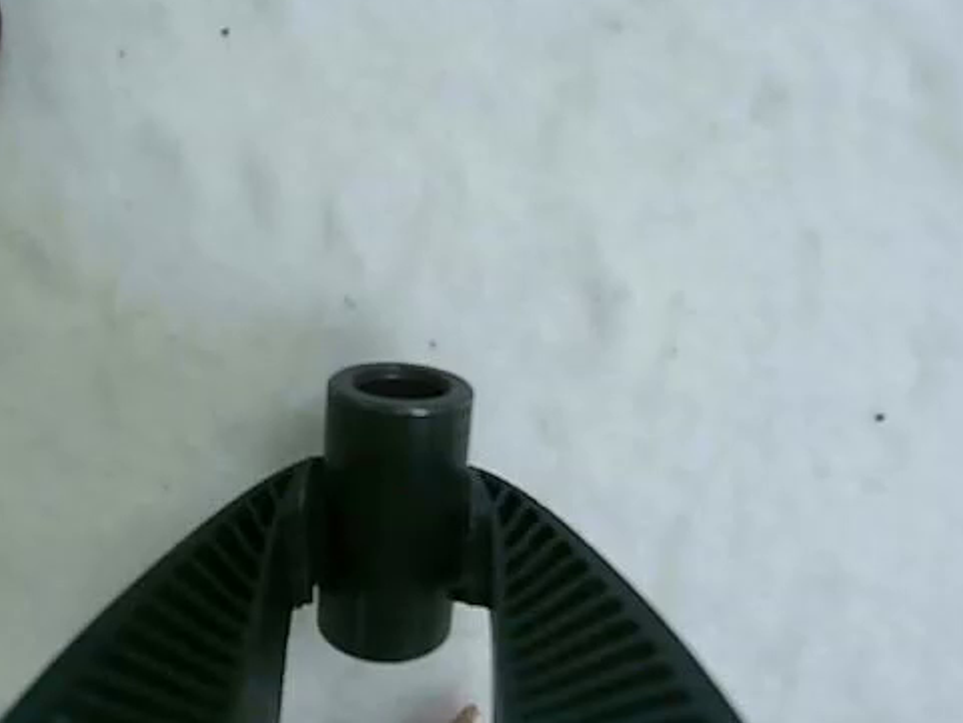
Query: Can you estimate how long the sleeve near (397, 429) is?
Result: approx. 0.04m
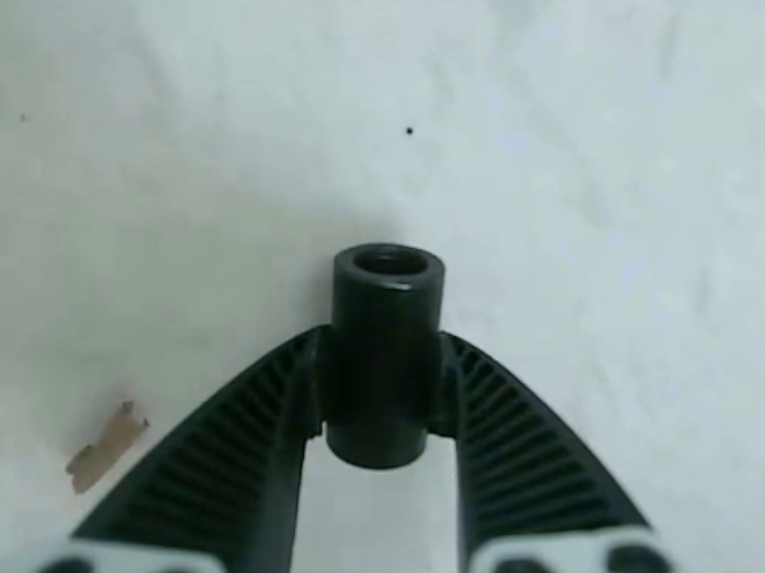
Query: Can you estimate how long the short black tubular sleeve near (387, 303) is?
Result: approx. 0.04m
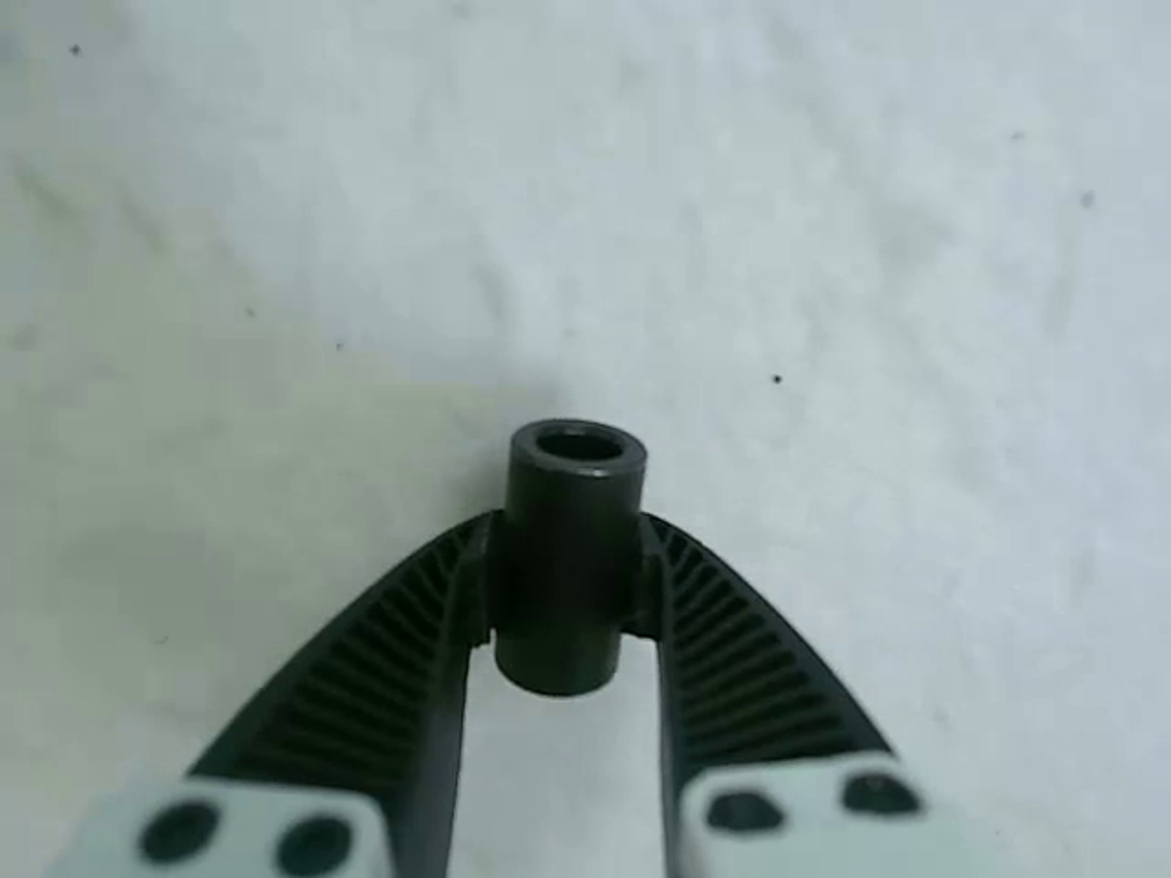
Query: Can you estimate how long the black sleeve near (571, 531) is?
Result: approx. 0.04m
